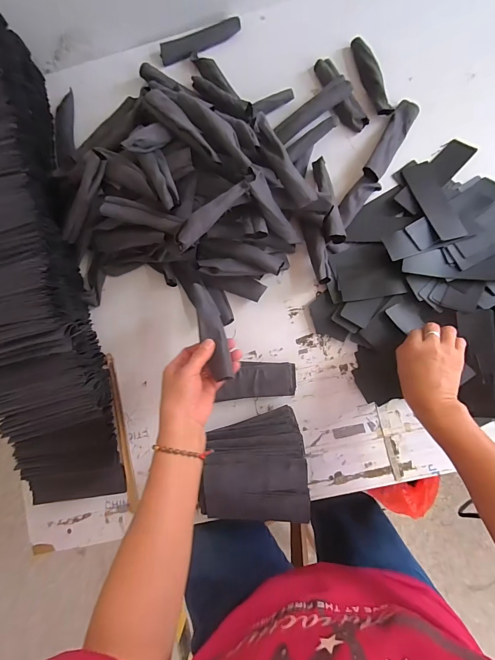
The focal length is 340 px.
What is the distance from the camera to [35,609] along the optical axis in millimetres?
1333

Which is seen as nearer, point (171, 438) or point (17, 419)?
point (171, 438)

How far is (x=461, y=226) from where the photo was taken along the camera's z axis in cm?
52.7

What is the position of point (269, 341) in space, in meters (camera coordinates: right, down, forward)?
(0.037, 0.020, 0.575)

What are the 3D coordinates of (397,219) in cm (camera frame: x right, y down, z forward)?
(24.1, -17.7, 54.2)

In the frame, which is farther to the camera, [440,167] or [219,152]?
[440,167]

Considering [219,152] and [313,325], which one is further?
[313,325]

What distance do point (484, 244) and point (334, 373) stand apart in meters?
0.301

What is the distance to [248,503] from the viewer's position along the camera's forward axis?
1.594 feet

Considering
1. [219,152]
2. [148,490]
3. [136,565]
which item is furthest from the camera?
[219,152]

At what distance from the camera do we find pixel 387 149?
1.815 feet

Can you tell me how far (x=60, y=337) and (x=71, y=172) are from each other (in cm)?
30.3

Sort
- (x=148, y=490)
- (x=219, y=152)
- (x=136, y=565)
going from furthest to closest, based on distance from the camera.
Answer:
(x=219, y=152) → (x=148, y=490) → (x=136, y=565)

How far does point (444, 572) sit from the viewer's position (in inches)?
48.29

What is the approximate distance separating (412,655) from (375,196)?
57.5cm

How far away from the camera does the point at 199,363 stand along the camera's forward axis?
1.452 feet

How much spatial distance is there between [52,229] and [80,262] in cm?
11.0

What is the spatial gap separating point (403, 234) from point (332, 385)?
0.872ft

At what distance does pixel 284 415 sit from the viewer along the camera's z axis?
522 millimetres

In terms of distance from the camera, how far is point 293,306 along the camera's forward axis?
1.884ft

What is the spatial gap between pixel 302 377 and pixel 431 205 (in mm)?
348

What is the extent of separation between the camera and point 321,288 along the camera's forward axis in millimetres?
569

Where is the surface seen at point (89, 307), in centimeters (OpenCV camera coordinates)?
(-28.4, -4.1, 60.2)
